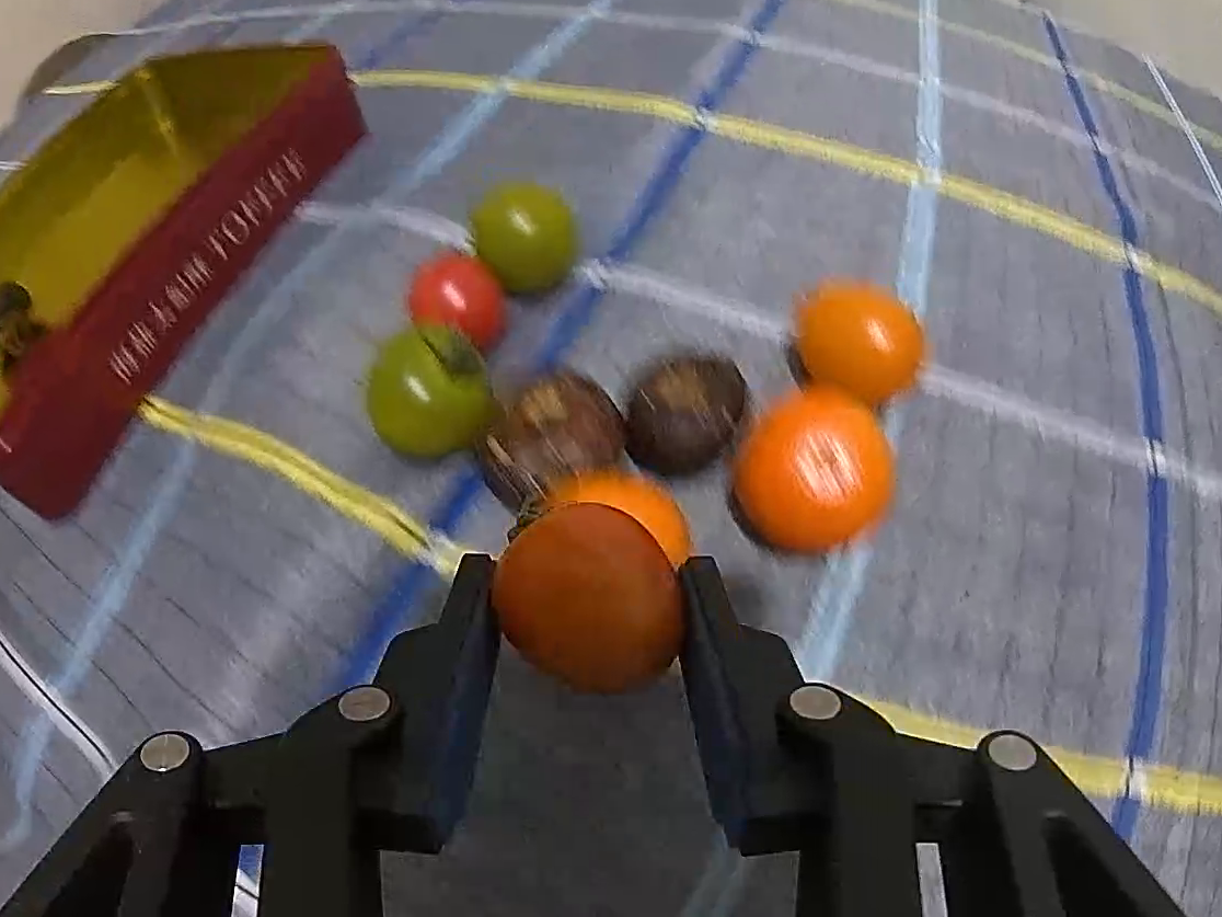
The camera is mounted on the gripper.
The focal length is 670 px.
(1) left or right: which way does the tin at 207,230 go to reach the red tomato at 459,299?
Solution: right
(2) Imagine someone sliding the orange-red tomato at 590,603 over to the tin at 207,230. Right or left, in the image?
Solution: left
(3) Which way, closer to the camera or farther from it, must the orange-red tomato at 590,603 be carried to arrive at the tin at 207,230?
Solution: farther
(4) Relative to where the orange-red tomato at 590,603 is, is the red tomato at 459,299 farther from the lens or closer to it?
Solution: farther
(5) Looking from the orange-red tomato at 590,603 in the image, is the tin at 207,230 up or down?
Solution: up
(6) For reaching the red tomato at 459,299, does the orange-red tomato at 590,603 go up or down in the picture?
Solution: up
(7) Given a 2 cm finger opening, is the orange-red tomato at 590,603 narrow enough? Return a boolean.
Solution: False
